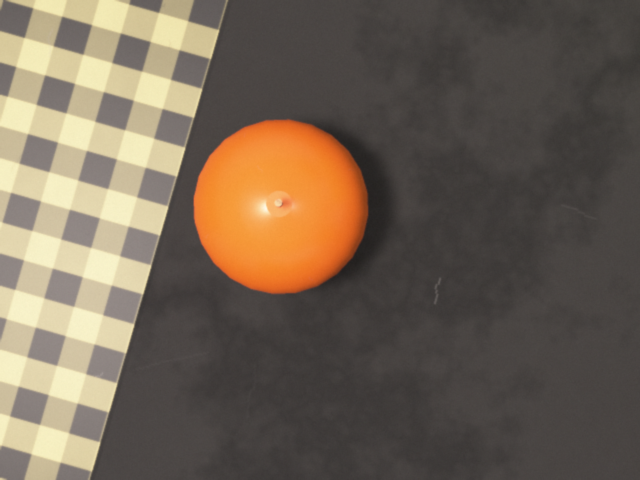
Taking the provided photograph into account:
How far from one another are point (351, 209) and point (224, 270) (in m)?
0.05

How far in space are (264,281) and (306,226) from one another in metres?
0.03

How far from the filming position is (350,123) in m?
0.60

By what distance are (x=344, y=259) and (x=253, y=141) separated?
53mm

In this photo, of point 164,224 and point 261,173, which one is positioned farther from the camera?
point 164,224

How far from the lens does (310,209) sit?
54.7 centimetres

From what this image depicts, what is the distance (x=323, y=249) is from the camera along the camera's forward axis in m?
0.55

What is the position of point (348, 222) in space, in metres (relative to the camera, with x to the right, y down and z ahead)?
(0.010, -0.006, 0.556)

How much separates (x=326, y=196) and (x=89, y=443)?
2.408ft

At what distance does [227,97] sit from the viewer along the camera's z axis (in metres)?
0.60

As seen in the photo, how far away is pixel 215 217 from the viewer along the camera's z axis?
55.4 cm

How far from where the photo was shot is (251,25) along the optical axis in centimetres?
60.5

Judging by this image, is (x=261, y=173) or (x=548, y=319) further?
(x=548, y=319)

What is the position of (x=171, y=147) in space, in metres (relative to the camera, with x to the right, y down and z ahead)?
(-0.115, -0.072, 1.243)

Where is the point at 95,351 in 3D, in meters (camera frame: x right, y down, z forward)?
(-0.174, 0.086, 1.241)

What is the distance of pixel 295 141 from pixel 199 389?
10.9 cm

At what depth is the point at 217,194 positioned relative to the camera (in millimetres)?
553

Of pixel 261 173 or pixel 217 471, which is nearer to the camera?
pixel 261 173

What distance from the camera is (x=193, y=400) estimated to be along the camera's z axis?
60.2cm

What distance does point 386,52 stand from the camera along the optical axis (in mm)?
604

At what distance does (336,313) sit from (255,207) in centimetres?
7.4
